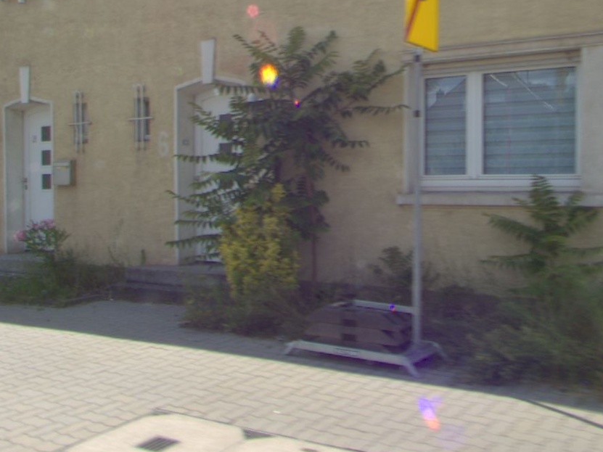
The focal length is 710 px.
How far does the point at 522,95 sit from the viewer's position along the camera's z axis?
698 cm

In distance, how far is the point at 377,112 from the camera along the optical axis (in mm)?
7341

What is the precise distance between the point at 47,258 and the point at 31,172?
9.15 feet

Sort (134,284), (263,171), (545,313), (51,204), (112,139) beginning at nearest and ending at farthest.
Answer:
(545,313) < (263,171) < (134,284) < (112,139) < (51,204)

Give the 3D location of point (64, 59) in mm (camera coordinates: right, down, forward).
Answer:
(-3337, -2273, 10197)

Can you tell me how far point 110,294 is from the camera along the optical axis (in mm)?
8751

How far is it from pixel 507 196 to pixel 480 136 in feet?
2.48

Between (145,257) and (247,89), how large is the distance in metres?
2.69

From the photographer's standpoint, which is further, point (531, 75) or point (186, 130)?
point (186, 130)

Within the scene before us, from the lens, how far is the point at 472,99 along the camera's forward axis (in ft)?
23.6

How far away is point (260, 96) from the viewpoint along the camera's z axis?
8340mm

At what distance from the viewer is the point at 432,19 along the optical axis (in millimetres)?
5293

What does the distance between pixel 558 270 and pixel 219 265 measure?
3.45m

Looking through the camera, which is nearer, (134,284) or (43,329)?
(43,329)

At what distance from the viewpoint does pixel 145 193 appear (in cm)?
947

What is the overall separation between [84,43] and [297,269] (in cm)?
492

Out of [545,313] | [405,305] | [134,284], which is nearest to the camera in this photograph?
[545,313]

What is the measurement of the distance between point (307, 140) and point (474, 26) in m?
2.05

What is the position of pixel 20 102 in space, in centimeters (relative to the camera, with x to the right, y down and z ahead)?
(-421, -179, 1090)

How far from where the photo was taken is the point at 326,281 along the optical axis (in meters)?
7.99

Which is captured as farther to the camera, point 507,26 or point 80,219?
point 80,219

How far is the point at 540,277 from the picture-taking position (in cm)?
665

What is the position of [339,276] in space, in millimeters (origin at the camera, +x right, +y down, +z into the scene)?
(431, 535, 7900)
